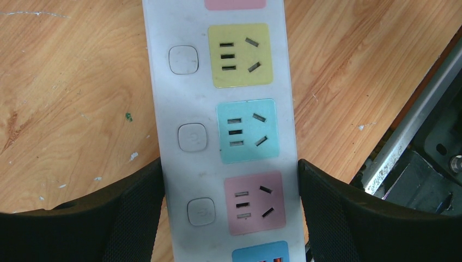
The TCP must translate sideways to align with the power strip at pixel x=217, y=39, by 0.010 m to the left.
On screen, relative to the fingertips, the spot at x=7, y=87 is higher.
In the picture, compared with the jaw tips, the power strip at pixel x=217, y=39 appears higher.
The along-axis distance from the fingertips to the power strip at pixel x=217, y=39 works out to 0.036 m.
